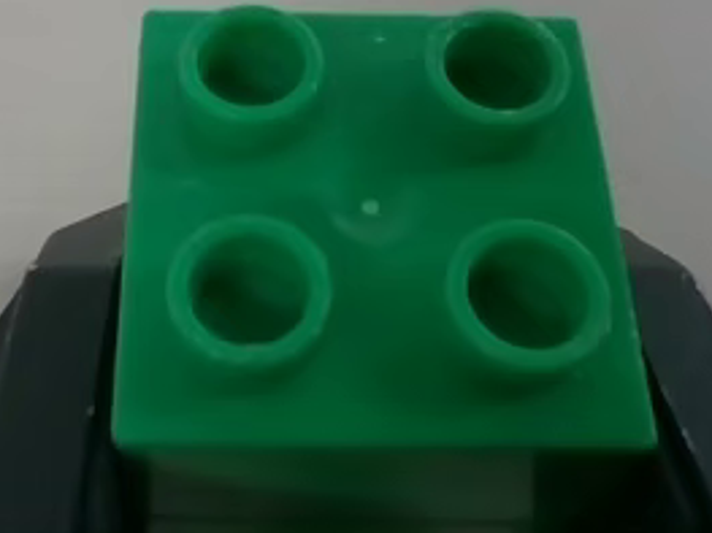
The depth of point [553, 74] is 7.3 centimetres.
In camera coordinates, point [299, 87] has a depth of 7.1 centimetres.
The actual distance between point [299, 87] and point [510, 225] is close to 1.6 centimetres.
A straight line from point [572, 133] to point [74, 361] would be 3.7 centimetres long.
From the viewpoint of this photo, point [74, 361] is 6.7 centimetres away.
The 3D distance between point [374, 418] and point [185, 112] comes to 2.4 centimetres.
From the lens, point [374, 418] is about 6.6 centimetres away.
